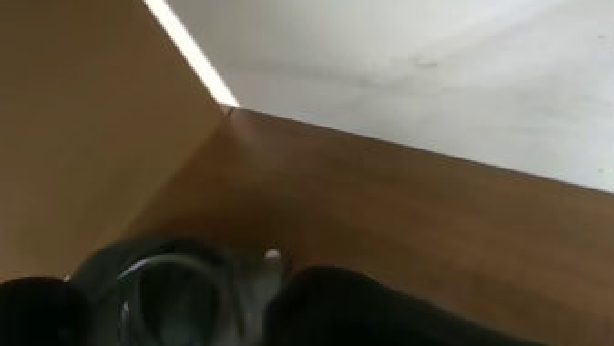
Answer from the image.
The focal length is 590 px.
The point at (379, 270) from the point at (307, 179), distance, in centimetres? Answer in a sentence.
The distance is about 23.2 centimetres.

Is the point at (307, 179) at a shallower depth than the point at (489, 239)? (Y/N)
N

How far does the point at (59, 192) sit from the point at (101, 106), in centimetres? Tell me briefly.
Close to 15.8 centimetres.

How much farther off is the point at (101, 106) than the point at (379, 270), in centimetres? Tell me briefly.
Around 22.9 centimetres, I think.

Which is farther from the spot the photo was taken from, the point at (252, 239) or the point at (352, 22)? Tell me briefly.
Probably the point at (252, 239).

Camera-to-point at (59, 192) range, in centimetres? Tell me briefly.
Approximately 96.9 centimetres.

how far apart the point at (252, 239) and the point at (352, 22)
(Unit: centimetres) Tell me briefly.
Straight line: 35.8 centimetres.

